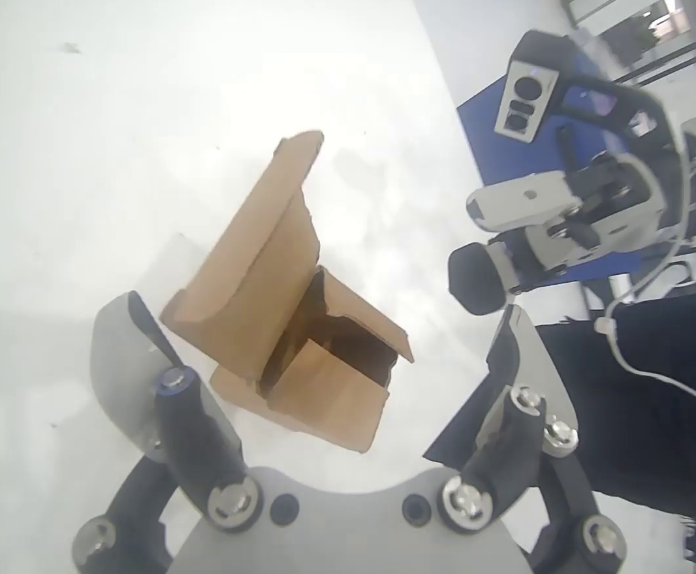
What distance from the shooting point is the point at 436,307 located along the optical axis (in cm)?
37.1

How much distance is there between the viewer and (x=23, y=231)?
0.165 m

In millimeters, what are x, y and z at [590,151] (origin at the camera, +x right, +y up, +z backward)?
(398, 223, -488)

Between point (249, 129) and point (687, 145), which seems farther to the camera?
point (249, 129)

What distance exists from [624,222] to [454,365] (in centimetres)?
25.0

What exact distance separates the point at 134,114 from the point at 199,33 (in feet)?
0.326

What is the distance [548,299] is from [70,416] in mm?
2742

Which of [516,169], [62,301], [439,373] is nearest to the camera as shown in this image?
[62,301]

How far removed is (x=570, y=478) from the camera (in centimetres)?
7.1

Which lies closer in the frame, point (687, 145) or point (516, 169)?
point (687, 145)

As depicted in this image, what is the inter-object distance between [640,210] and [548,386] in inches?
5.44

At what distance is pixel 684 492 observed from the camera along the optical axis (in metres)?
0.407

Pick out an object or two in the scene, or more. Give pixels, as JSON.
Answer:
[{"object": "carton", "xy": [328, 393]}]

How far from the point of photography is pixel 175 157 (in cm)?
22.2

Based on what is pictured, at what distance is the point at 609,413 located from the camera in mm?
531

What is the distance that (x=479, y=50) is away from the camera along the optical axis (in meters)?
2.334

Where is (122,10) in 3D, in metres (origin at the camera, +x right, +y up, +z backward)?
(-0.164, 0.200, -0.213)

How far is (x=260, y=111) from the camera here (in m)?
0.271
